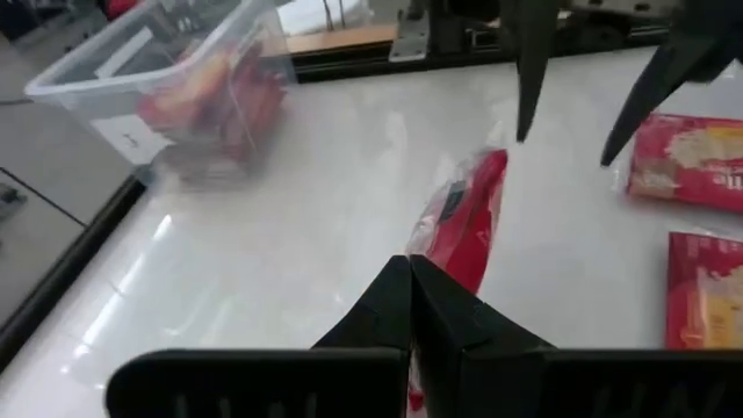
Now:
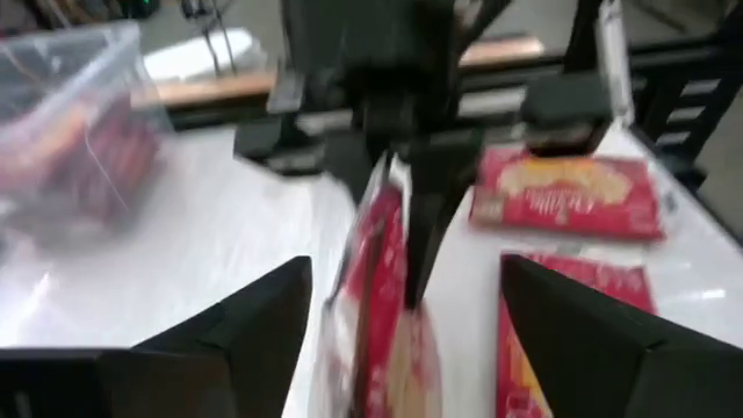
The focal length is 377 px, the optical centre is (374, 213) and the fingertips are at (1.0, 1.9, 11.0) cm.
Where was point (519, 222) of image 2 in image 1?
[696, 199]
